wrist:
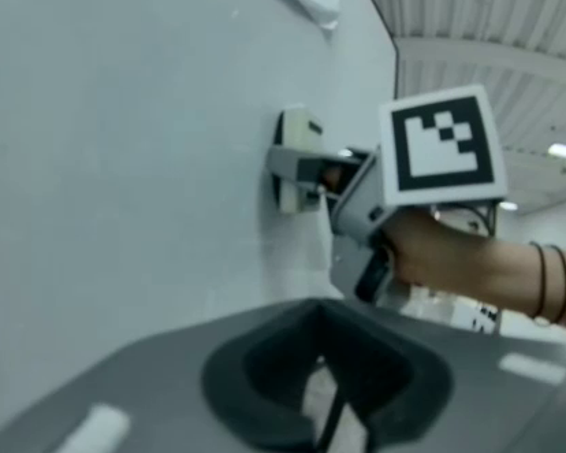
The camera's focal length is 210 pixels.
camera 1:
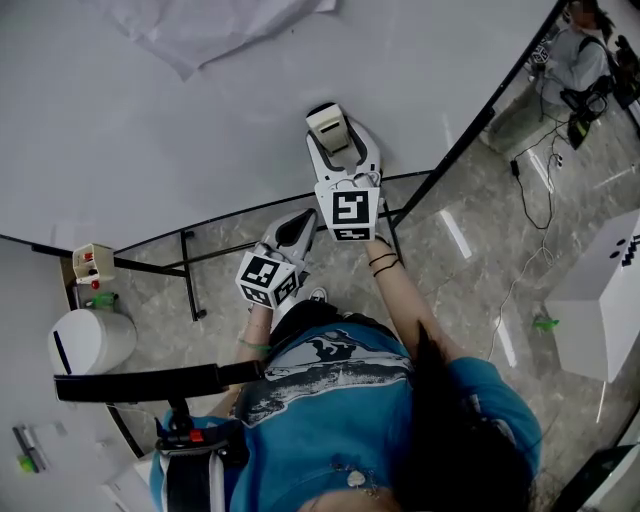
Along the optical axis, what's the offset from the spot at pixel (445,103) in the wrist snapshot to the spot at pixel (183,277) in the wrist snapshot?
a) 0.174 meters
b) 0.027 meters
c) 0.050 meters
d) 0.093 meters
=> d
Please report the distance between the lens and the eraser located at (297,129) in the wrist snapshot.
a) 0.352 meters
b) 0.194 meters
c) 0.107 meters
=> b
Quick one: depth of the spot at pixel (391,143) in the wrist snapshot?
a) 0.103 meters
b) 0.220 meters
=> a
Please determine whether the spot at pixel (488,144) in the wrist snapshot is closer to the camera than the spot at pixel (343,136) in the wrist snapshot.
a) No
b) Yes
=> b
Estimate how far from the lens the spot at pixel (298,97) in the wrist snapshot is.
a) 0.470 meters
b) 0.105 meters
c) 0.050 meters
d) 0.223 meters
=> d
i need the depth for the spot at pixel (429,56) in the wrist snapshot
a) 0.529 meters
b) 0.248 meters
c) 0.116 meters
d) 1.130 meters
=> d
